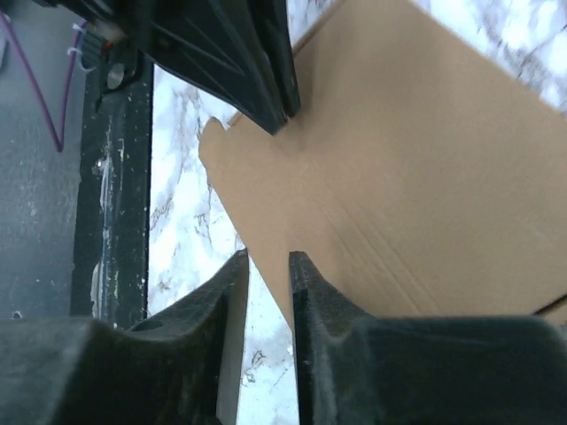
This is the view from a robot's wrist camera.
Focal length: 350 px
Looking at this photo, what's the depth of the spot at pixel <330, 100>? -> approximately 8 inches
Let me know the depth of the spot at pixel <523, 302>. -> approximately 6 inches
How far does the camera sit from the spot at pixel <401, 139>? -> approximately 7 inches
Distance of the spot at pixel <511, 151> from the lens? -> approximately 6 inches
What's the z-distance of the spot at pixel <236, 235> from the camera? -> approximately 11 inches
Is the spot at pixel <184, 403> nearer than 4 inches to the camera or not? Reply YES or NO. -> YES
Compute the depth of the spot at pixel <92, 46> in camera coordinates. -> approximately 17 inches
